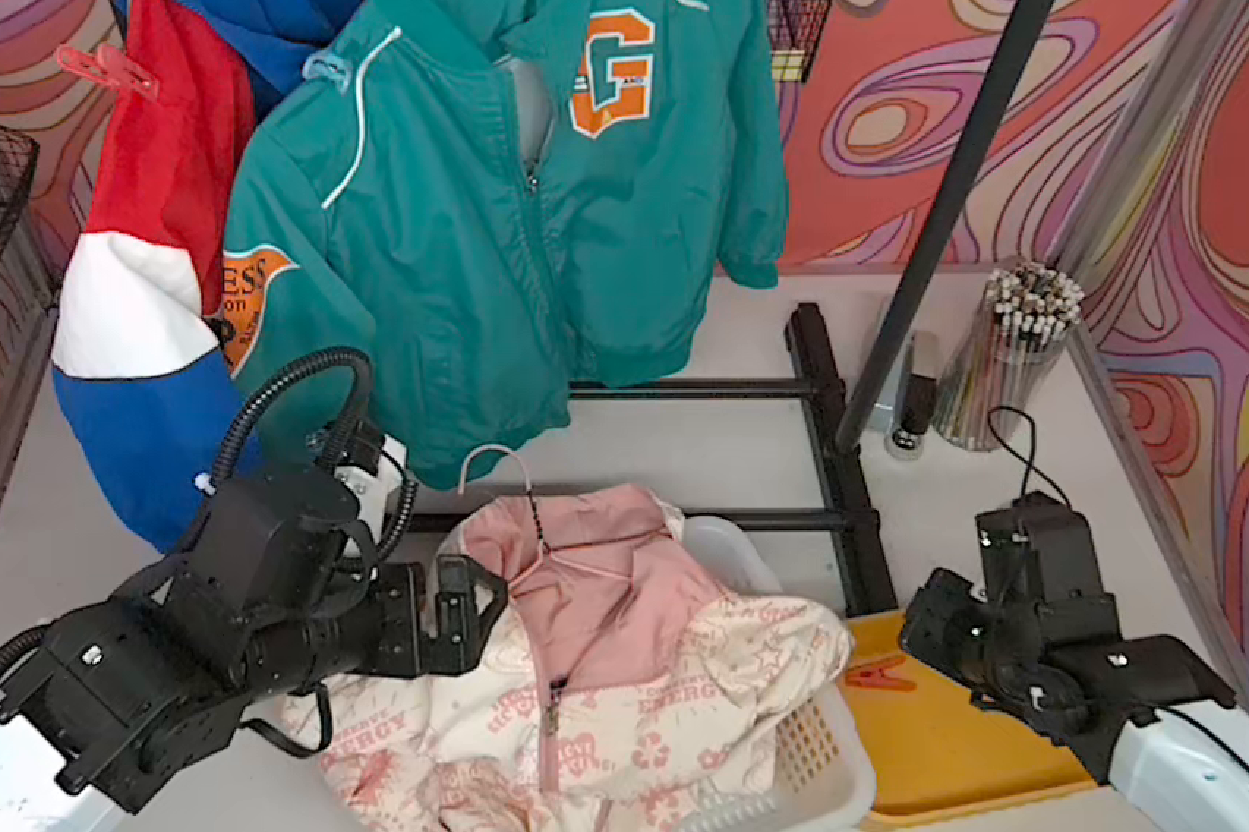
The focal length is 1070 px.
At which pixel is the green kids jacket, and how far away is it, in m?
(530, 164), 0.736 m
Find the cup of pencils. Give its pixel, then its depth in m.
(1027, 312), 0.946 m
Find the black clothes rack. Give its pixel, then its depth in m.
(852, 419), 0.999 m
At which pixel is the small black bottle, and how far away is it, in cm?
(918, 405), 105.1 cm
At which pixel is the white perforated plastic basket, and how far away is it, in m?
(813, 784), 0.827 m
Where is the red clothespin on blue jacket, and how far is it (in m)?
(126, 73), 0.546 m
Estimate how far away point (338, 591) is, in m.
0.597
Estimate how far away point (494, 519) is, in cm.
80.5
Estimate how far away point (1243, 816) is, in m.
0.505
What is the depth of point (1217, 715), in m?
0.554
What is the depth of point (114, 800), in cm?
46.4
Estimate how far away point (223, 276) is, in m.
0.643
